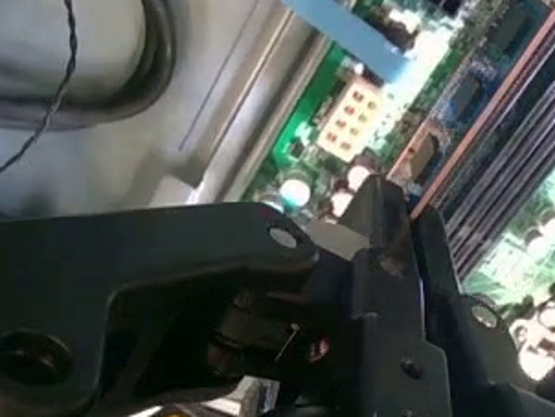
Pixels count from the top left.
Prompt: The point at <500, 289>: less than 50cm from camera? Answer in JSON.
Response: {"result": true}

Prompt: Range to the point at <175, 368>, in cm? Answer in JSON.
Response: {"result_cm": 10.4}

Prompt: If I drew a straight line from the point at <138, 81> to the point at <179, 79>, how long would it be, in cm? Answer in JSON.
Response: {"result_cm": 1.1}

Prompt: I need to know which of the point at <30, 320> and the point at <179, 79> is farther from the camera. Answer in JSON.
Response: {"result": "point at <179, 79>"}

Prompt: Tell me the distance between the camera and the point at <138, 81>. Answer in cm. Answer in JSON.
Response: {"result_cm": 20.7}

